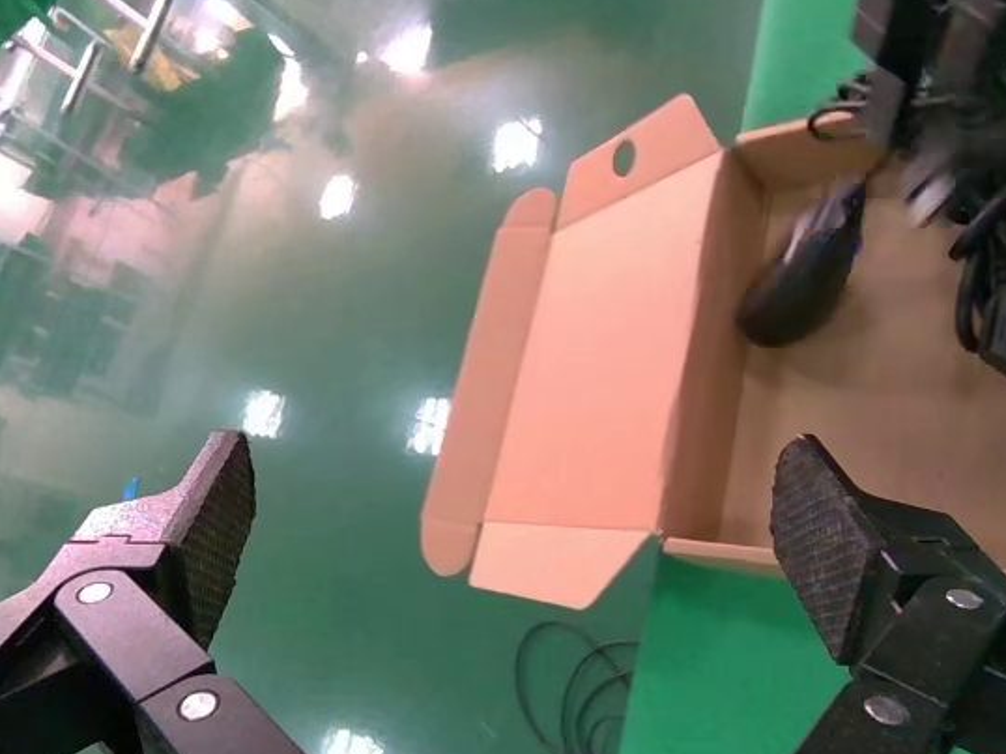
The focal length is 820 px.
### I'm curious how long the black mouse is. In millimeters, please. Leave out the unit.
94

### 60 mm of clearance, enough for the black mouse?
Yep.

